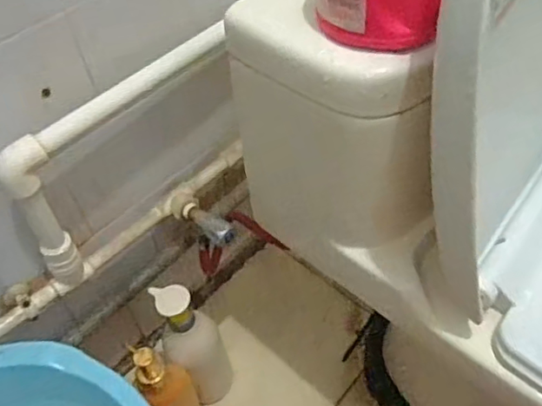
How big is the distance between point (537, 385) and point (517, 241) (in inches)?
5.32

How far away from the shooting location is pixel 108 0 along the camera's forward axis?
586 mm

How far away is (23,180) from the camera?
559 mm

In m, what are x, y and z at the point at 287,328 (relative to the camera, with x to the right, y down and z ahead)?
(0.033, 0.217, 0.985)

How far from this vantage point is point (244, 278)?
3.313 feet

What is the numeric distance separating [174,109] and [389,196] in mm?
379

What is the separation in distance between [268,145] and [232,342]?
0.544 metres

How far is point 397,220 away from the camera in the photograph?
1.675ft

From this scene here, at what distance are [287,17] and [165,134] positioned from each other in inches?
14.54

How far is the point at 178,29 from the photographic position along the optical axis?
65.7 cm

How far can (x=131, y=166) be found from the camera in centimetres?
76.1

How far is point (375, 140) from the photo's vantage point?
17.59 inches

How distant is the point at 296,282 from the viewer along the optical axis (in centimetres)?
99.1

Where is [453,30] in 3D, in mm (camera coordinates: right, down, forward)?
(111, -104, 322)

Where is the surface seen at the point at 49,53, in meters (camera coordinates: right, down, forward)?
(-0.226, -0.155, 0.572)

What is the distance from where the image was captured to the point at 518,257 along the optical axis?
527 millimetres

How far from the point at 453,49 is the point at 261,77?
0.611ft

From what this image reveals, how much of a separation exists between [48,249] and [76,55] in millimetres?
220
